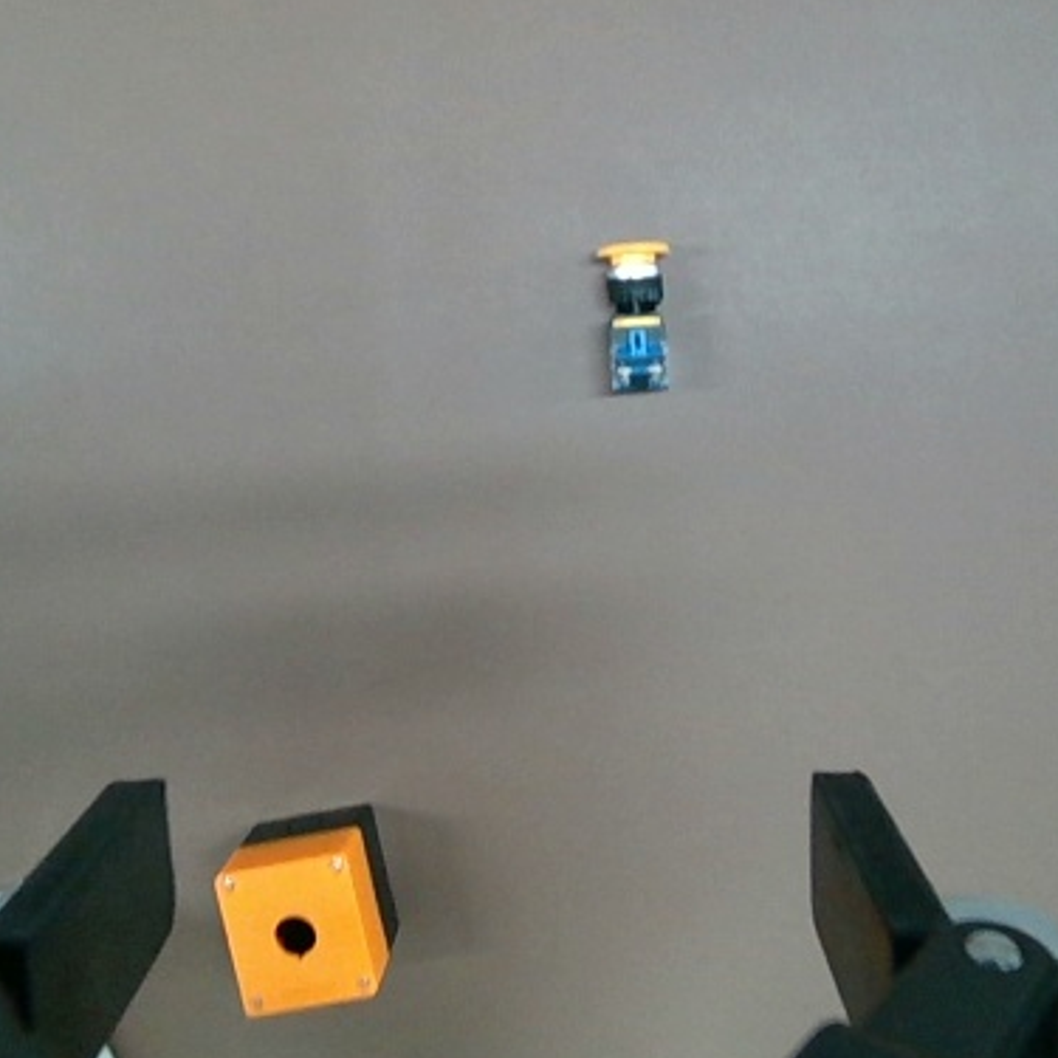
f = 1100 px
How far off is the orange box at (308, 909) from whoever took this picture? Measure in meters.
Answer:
0.565 meters
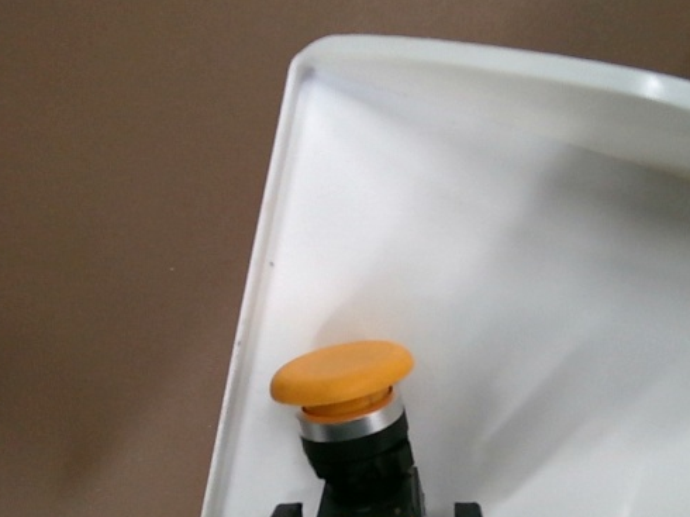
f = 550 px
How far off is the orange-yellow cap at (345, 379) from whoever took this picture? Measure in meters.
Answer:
0.145 meters
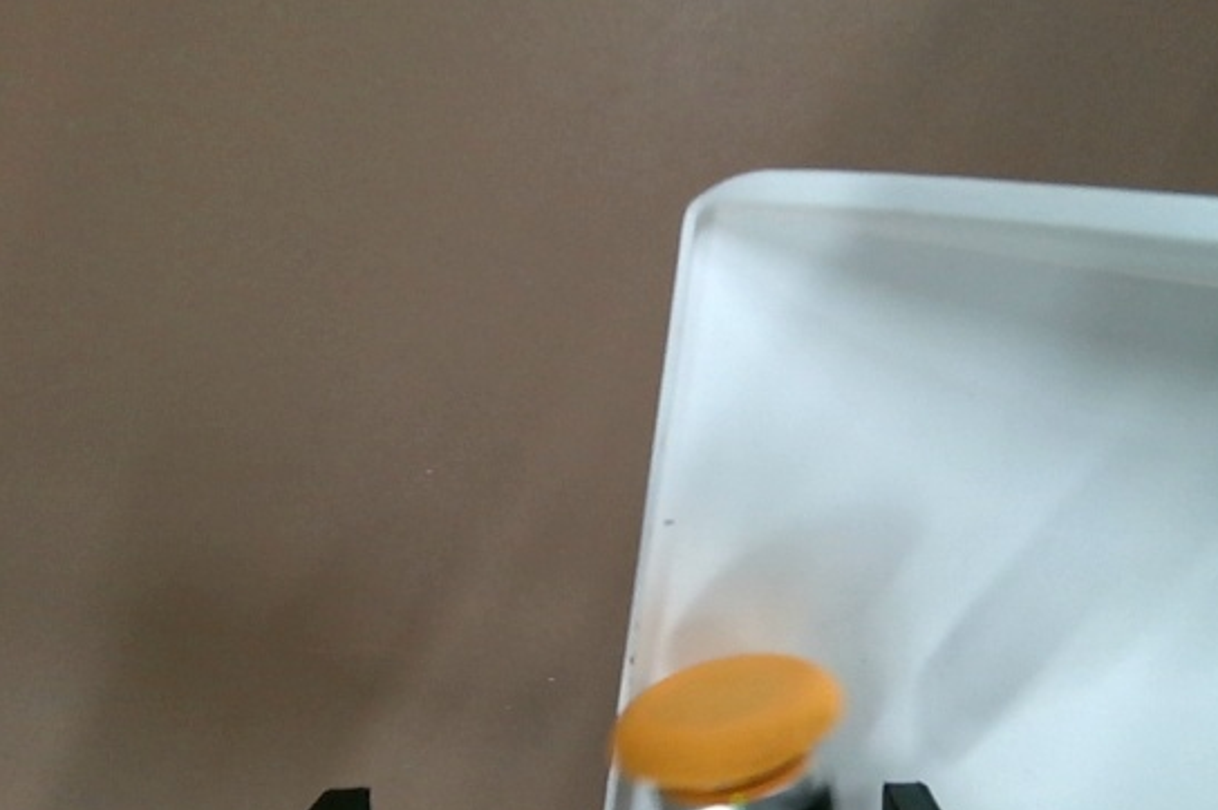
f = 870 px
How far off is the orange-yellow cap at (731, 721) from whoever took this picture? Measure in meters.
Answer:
0.155 meters
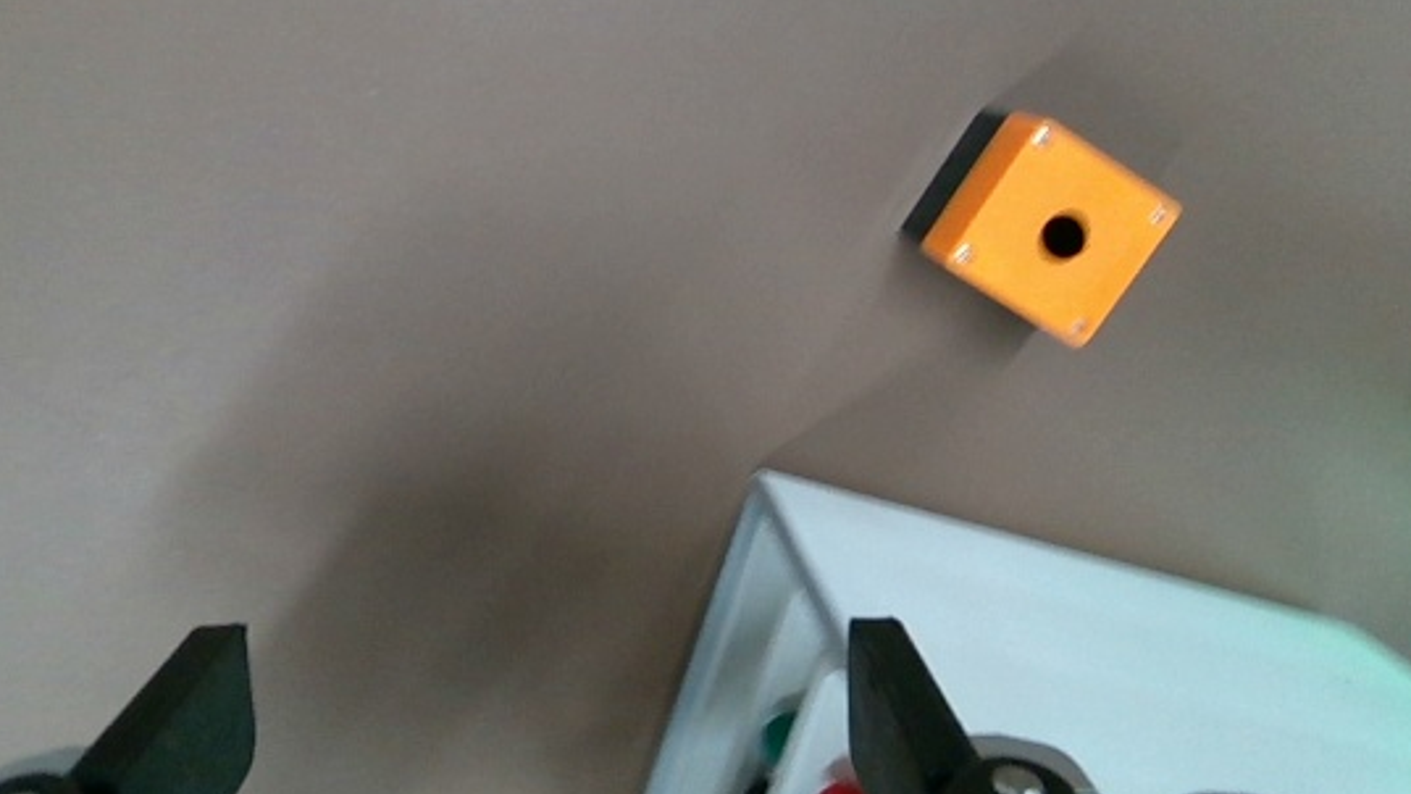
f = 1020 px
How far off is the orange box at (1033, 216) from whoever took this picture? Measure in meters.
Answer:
0.432 meters
